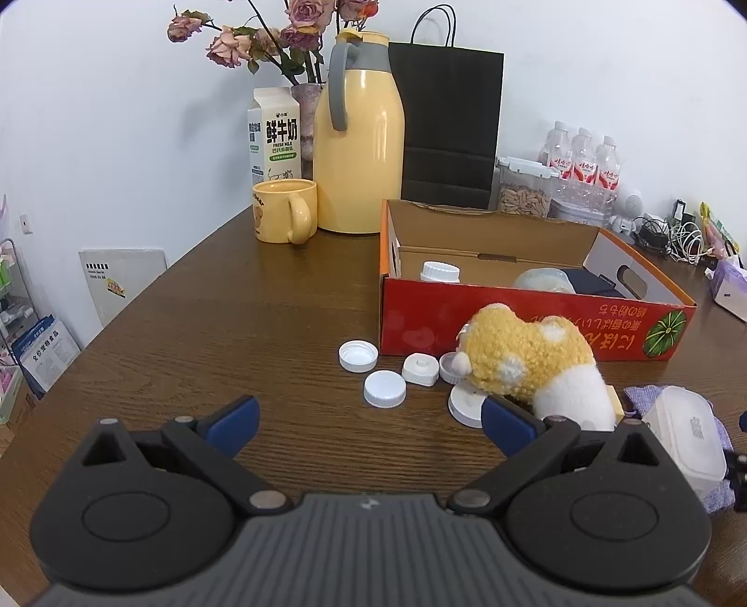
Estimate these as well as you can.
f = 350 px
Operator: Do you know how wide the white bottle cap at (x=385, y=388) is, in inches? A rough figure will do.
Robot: 1
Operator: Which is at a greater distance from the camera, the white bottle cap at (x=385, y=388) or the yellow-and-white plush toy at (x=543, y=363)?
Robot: white bottle cap
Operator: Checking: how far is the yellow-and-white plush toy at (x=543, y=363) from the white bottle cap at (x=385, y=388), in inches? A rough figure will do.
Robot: 4
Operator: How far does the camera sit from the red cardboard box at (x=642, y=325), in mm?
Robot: 250
